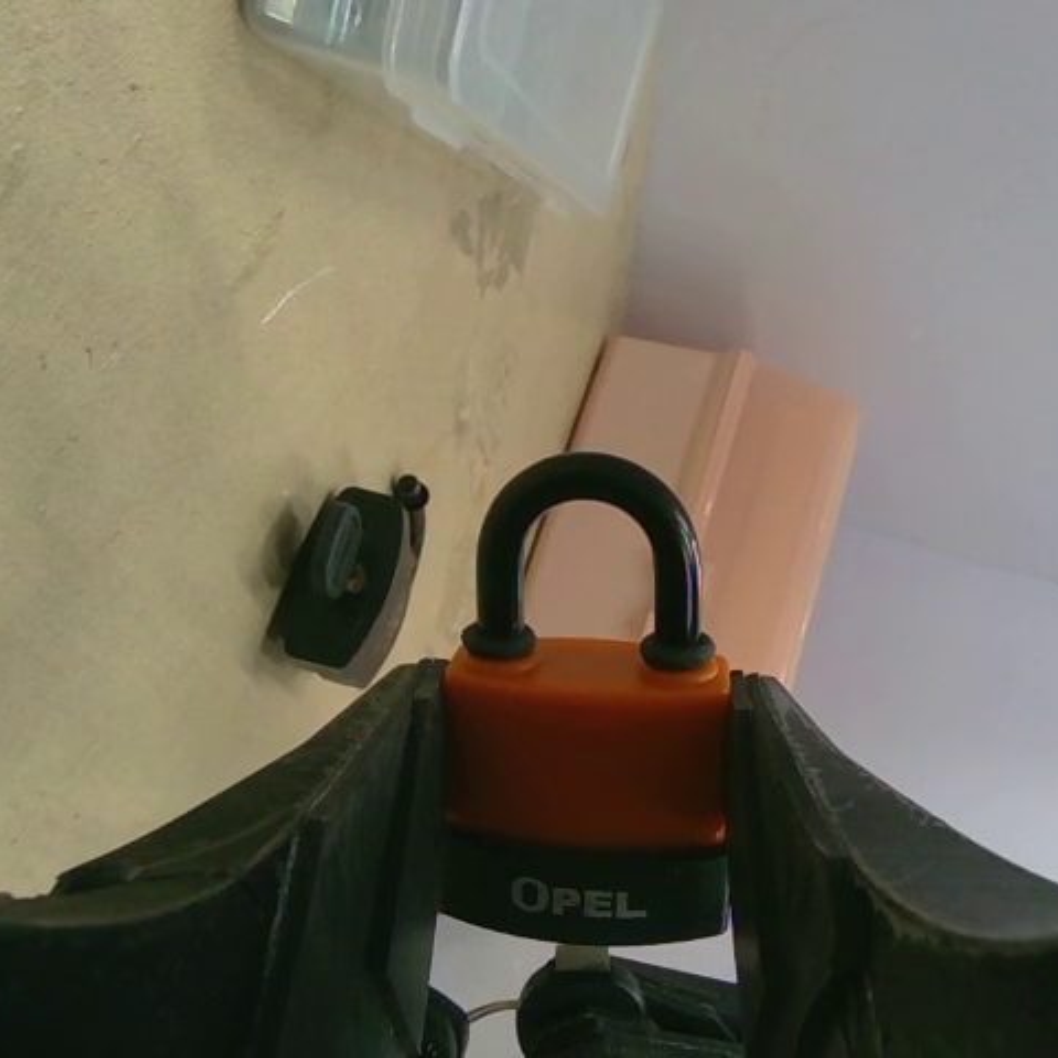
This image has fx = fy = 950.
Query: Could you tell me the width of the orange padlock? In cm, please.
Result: 3.8 centimetres
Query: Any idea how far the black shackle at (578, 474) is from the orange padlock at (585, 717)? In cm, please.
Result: 3.3 centimetres
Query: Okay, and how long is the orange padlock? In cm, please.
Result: 6.9 centimetres
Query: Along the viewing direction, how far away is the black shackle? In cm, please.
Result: 12.9 centimetres
